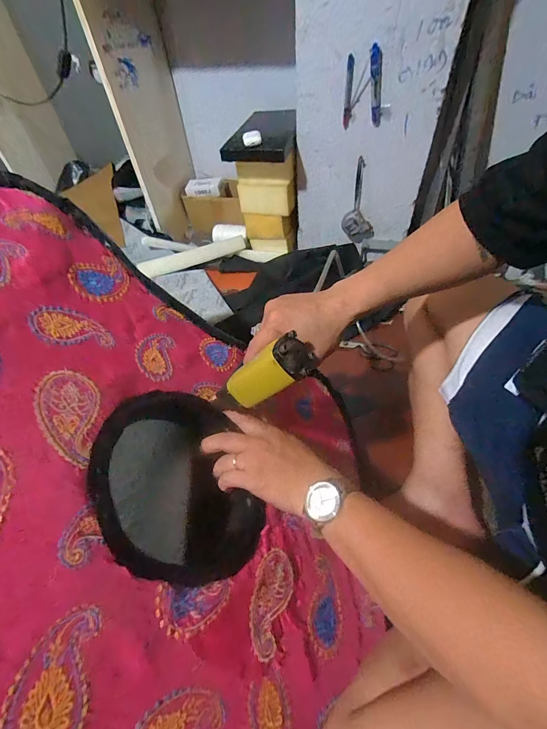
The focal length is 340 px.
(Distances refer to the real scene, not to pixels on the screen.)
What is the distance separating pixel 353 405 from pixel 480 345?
1.023 feet

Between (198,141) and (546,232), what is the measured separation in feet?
3.754

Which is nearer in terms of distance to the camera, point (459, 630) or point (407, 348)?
point (459, 630)

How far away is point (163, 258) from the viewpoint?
1047 mm

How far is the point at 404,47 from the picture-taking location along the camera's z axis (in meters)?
0.680

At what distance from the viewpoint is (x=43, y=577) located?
0.223 m

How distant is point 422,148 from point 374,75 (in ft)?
0.622

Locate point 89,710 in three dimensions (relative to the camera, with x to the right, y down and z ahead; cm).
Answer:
(-11.5, 21.6, 20.7)

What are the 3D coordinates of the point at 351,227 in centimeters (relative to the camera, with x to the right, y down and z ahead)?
(21.6, -38.4, 95.2)

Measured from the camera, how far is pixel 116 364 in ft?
1.161

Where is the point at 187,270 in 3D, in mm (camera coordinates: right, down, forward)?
(-269, -296, 1051)

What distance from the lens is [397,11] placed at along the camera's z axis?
64.6 centimetres

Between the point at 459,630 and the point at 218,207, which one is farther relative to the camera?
the point at 218,207

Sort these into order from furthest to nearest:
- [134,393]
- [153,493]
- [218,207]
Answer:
[218,207]
[153,493]
[134,393]

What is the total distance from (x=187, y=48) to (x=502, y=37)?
2.579 ft

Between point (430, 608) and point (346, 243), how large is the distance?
37.53 inches

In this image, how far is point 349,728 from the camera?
0.789ft

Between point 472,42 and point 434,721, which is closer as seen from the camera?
point 434,721

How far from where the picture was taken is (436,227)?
400mm

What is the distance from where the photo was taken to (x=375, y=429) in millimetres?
718

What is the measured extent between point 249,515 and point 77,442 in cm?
20.4

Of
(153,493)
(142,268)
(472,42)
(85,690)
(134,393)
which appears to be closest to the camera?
(85,690)

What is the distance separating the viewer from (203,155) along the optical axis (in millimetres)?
1183
